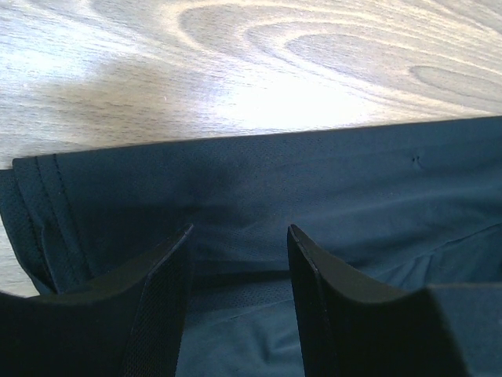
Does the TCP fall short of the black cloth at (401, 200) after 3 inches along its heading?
No.

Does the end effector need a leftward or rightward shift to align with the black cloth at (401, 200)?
Going by the photo, right.

